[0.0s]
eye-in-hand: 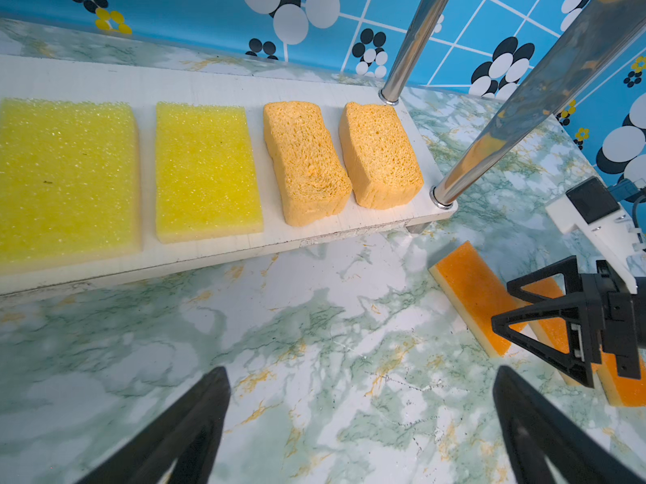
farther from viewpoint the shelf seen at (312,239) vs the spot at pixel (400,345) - the spot at pixel (400,345)
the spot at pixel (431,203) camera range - 29cm
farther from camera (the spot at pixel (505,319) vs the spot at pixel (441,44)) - the spot at pixel (441,44)
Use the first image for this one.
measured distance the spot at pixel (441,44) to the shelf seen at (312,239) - 50cm
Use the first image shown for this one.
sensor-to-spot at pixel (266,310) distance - 27cm
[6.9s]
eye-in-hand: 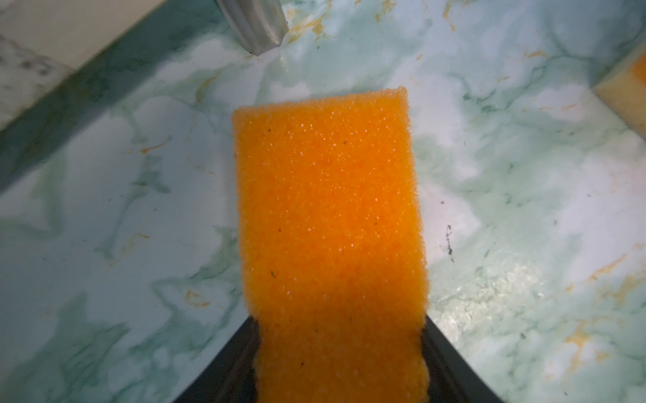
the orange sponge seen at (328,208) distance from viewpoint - 9cm
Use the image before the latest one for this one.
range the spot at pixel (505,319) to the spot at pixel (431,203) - 13cm
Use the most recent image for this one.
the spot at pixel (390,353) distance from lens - 8cm
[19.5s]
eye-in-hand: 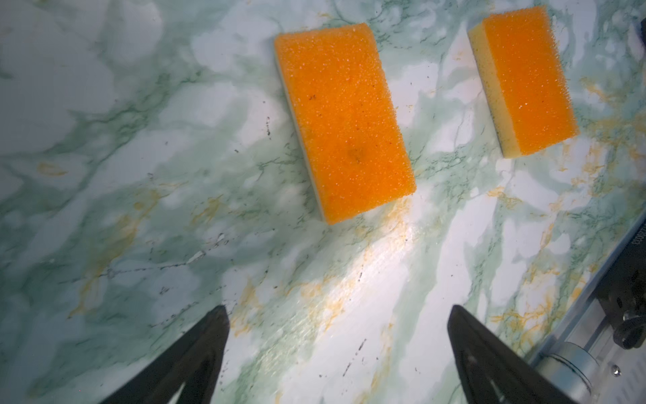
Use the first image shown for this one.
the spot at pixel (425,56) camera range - 51cm
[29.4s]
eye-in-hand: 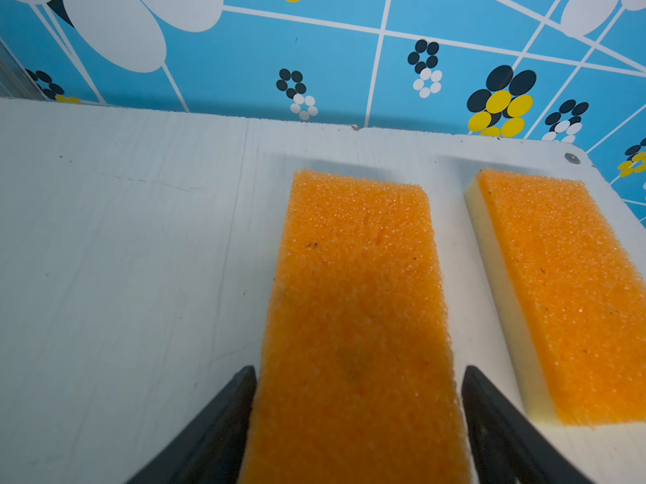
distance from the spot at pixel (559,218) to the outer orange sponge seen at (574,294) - 4cm
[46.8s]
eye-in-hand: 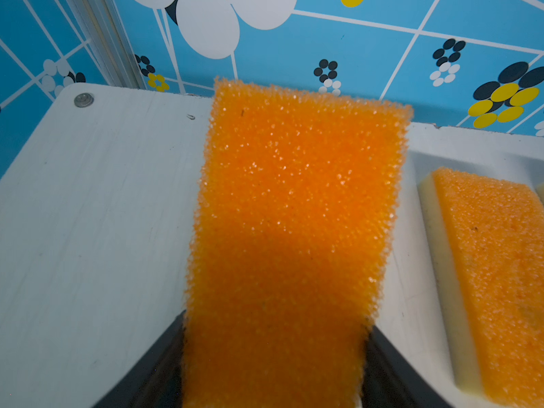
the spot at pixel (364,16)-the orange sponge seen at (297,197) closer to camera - the orange sponge seen at (297,197)
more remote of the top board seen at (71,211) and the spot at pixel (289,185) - the top board seen at (71,211)
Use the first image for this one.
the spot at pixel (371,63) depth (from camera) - 50cm
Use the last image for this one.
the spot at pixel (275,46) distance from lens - 34cm
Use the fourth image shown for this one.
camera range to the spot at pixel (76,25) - 33cm
